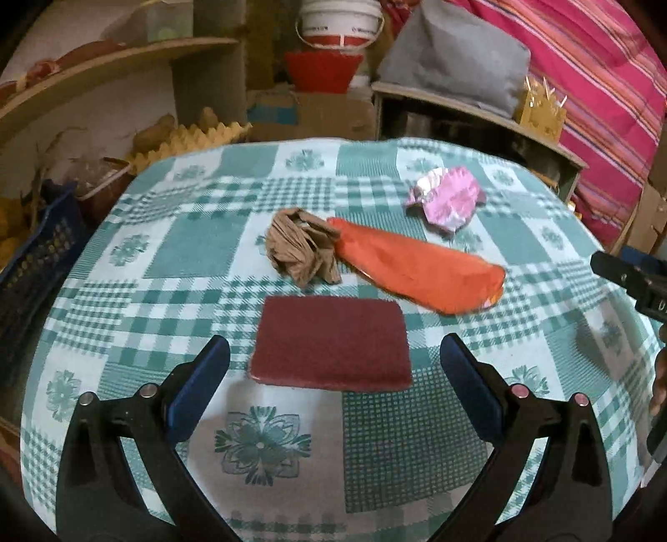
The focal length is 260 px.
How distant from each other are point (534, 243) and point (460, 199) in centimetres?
11.1

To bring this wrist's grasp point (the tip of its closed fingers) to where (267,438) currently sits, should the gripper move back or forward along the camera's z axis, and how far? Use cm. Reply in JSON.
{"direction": "back", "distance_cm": 2.7}

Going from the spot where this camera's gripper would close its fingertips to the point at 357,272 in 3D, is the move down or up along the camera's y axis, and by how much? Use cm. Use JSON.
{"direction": "up", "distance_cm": 2.9}

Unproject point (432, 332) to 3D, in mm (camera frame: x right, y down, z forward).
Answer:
(63, 42, 151)

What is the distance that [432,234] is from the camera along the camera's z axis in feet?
0.72

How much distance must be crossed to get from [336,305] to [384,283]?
38mm

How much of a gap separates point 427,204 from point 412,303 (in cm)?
9.9

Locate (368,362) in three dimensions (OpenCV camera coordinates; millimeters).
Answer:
(19, 52, 129)

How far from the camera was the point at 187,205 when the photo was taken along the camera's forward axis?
9.37 inches

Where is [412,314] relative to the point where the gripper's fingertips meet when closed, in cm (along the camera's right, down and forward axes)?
(5.2, -0.3, 3.0)

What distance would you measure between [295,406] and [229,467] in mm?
50

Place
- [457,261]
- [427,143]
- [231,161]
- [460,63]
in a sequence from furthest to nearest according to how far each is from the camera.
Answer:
[460,63], [427,143], [231,161], [457,261]

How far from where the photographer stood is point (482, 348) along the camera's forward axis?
0.14 m

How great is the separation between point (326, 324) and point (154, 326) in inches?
4.61

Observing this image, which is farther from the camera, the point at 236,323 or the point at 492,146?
the point at 492,146

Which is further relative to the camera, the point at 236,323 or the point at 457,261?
the point at 457,261

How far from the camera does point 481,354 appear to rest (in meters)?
0.14

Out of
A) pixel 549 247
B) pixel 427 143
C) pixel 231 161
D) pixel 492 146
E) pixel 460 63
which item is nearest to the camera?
pixel 549 247

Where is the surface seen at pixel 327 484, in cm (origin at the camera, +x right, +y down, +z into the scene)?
(-0.3, 10.3, 8.8)

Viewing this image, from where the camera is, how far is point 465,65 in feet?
1.74

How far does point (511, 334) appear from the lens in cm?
14.8

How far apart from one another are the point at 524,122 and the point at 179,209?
0.90 metres

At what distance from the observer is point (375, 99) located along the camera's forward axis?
616 millimetres

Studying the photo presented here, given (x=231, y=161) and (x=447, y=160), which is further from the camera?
(x=447, y=160)

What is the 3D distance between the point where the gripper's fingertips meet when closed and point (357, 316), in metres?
0.02

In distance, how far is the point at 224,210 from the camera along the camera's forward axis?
23.3 cm

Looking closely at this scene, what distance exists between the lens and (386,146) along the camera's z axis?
330 millimetres
